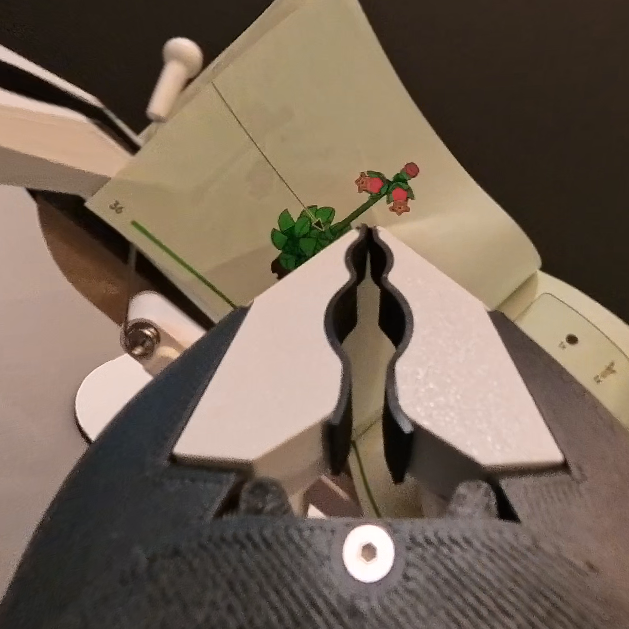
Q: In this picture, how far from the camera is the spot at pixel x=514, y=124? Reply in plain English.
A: Looking through the camera, the spot at pixel x=514, y=124 is about 131mm away.
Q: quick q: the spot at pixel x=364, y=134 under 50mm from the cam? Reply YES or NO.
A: NO.
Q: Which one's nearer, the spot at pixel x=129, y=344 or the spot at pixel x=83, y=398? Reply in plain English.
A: From the camera's viewpoint, the closer of the spot at pixel x=129, y=344 and the spot at pixel x=83, y=398 is the spot at pixel x=129, y=344.
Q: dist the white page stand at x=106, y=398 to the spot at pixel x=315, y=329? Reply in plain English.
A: The direct distance between the white page stand at x=106, y=398 and the spot at pixel x=315, y=329 works out to 227mm.
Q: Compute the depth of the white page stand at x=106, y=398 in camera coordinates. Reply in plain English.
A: The white page stand at x=106, y=398 has a depth from the camera of 277mm.
